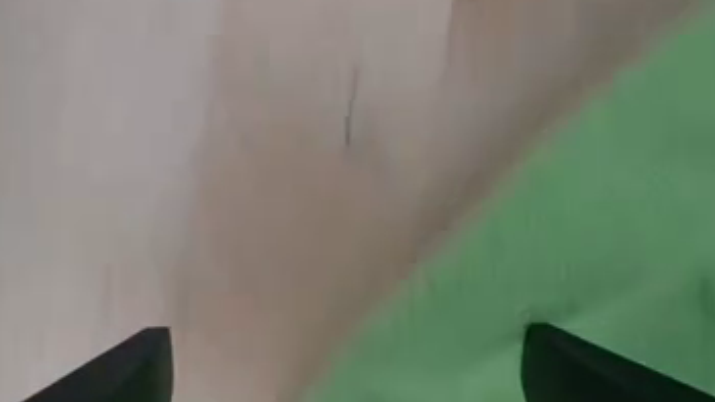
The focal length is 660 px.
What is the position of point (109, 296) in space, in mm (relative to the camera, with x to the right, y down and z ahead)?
(-55, 21, 142)

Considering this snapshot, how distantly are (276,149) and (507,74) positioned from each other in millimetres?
51

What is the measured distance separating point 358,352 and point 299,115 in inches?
2.08

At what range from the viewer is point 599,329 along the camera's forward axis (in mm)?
139

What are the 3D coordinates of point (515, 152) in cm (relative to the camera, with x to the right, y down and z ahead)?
(3.3, -1.0, 14.5)

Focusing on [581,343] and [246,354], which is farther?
[246,354]

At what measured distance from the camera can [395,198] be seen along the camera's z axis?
0.14 meters

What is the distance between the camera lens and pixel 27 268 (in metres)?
0.14

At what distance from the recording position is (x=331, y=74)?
14.2 centimetres

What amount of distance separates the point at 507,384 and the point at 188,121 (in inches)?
3.48

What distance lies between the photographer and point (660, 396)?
0.264 ft

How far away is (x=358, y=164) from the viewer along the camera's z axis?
14.3 cm

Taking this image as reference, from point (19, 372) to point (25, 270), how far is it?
2.4cm

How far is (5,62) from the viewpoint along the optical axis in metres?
0.14

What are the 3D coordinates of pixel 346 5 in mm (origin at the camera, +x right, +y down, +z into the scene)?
(-3, -41, 142)

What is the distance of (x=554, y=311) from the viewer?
0.14 m

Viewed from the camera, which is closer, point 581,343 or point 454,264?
point 581,343

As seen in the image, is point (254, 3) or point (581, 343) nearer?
point (581, 343)

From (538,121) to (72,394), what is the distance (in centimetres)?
10.8

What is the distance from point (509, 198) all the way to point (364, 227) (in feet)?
0.10

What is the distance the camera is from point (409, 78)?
5.64 inches
